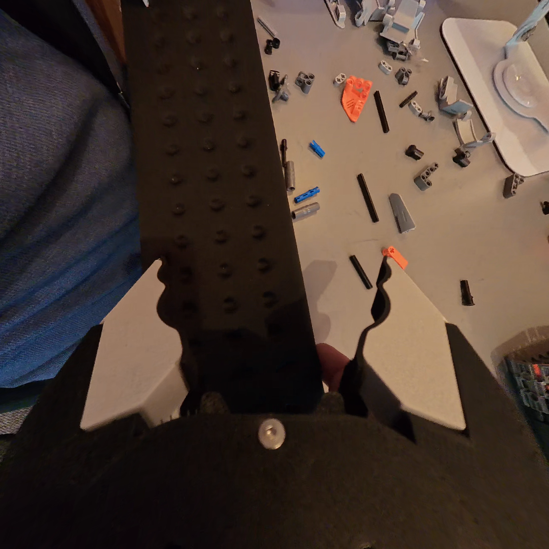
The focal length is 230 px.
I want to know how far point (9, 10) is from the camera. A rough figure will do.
11 centimeters.

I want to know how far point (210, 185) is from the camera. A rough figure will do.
15 centimeters.

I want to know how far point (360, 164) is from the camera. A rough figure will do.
22 centimeters.

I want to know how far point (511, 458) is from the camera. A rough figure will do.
5 centimeters.

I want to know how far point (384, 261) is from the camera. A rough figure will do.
12 centimeters.

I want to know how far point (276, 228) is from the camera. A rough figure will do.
16 centimeters.

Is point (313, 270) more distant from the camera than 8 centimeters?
Yes.

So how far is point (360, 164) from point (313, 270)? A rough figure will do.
12 centimeters.

